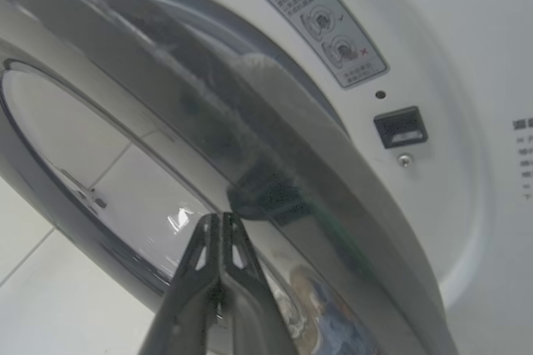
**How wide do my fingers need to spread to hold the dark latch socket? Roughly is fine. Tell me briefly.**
Just about 2 centimetres.

